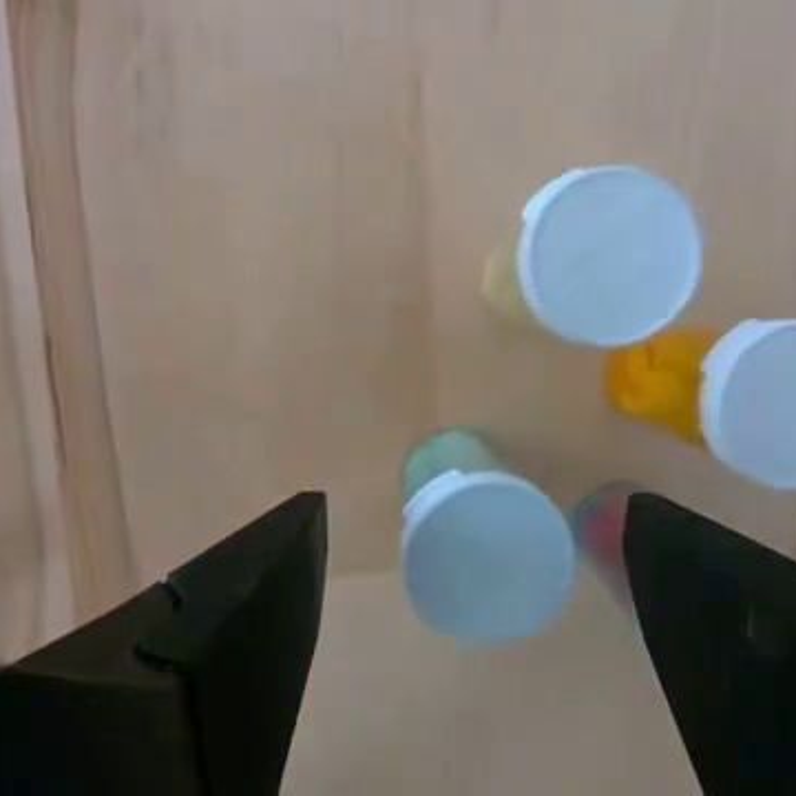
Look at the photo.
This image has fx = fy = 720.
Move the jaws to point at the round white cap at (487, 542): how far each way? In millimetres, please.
left by 0 / down by 5
